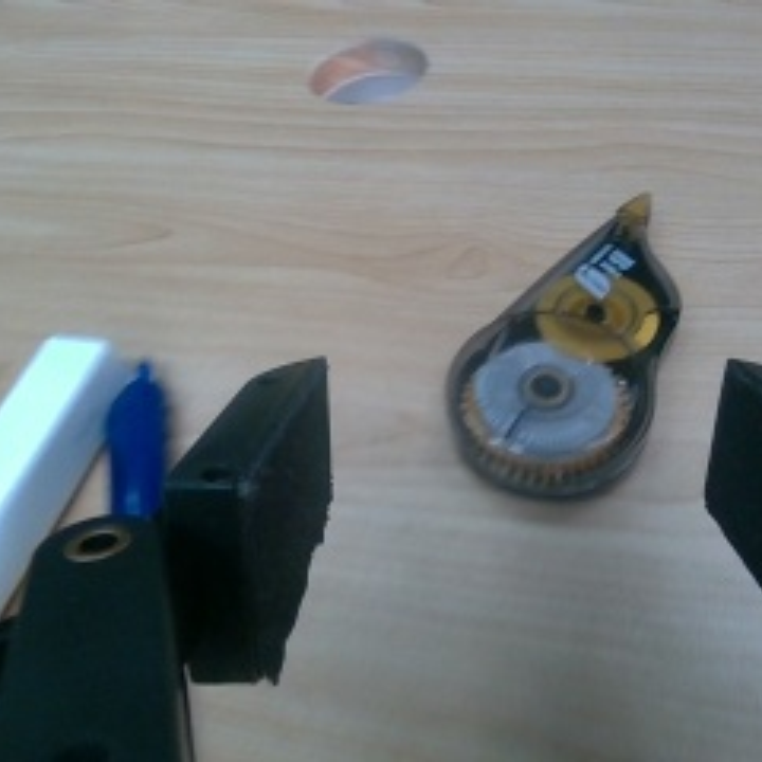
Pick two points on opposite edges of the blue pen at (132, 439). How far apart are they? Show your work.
Physical size ≈ 1.3 cm
Edges: (109, 439), (163, 439)
Size in the image = 163 − 109 = 54 px
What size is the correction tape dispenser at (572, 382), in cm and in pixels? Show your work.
Physical size ≈ 7.0 cm
Edges: (473, 469), (677, 292)
Size in the image = √((677 − 473)² + (469 − 292)²) = 270 px
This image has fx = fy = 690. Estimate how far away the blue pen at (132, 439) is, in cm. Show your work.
Distance from the camera = focal length × physical size / size in the image = 690 × 1.3 / 54 = 16.6 cm
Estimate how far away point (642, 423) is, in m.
0.159
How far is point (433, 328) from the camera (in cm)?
19.6
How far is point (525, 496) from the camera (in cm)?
16.2
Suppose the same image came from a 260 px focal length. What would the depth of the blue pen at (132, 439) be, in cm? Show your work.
Distance from the camera = focal length × physical size / size in the image = 260 × 1.3 / 54 = 6.3 cm
